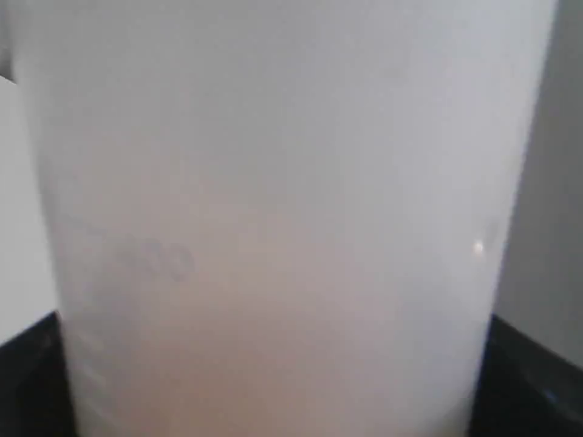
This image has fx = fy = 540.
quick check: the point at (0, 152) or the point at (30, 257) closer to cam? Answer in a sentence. The point at (30, 257) is closer to the camera.
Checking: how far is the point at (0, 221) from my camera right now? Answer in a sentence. The camera is 44.7 centimetres from the point at (0, 221).
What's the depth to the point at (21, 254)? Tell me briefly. About 41.3 centimetres.
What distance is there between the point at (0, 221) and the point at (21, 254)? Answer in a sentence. They're about 5.5 centimetres apart.
